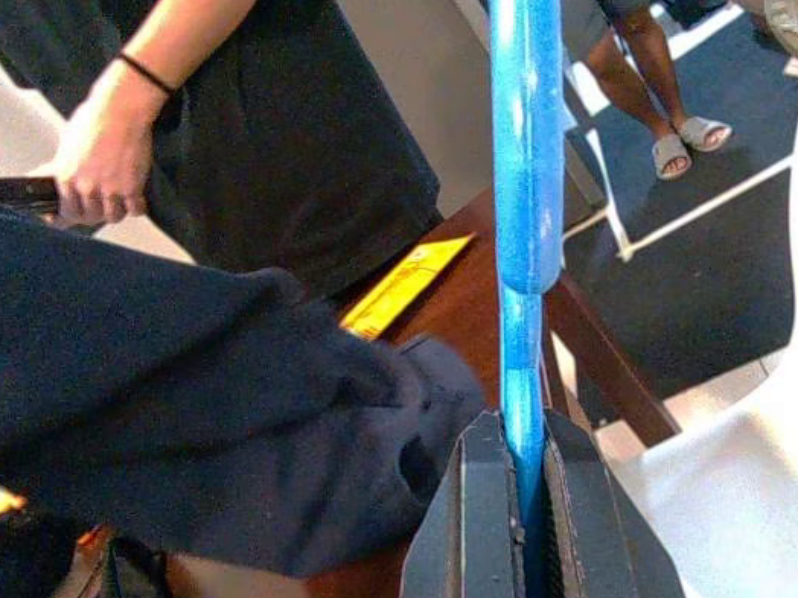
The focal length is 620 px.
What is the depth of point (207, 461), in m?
0.23
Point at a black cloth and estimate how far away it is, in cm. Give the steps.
Location: (195, 410)
Edges: (176, 550), (237, 276)
Size in the image = √((237 − 176)² + (550 − 276)²) = 281 px
True size ≈ 10.3 cm
Distance = focal length × true size / size in the image = 620 × 10.3 / 281 = 22.7 cm
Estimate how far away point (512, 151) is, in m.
0.08
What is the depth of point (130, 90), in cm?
54.1
